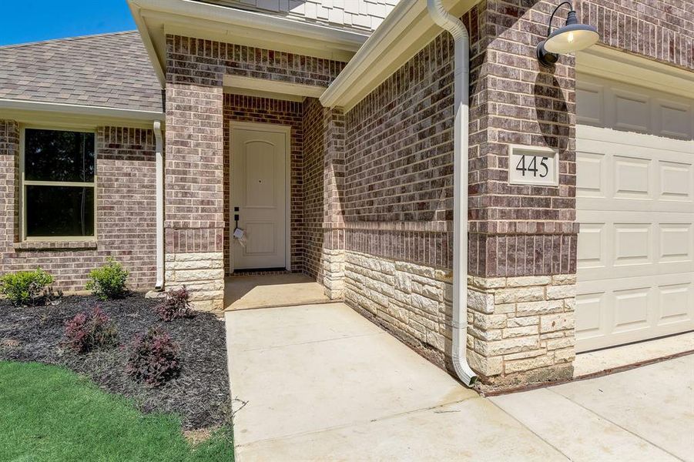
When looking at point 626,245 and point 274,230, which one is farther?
point 274,230

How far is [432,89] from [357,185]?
1902 mm

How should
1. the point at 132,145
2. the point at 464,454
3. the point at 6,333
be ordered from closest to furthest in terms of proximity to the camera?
the point at 464,454
the point at 6,333
the point at 132,145

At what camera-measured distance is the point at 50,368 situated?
318 cm

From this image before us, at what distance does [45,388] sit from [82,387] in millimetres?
267

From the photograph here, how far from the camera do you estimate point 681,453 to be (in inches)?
79.3

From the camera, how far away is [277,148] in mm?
7539

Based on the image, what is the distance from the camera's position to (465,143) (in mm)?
2766

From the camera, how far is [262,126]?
7344 mm

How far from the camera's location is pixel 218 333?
4.04 m

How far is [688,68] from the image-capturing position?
353 cm

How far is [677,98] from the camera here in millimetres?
3867

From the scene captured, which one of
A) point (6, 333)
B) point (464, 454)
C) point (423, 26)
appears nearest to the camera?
point (464, 454)

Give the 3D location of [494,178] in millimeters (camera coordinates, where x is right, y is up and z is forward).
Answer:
(1011, 363, 2627)

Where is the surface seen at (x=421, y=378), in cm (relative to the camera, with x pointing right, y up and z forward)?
(58, -115, 298)

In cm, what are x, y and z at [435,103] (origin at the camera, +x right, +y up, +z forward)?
(75, 107, 322)

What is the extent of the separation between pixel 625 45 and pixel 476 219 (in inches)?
79.7

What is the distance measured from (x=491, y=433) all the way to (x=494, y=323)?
2.40 feet

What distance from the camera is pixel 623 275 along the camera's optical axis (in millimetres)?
3506

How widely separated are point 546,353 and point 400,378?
43.4 inches

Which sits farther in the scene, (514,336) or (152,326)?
(152,326)

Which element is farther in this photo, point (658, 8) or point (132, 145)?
point (132, 145)

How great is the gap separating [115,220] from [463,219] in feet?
18.6
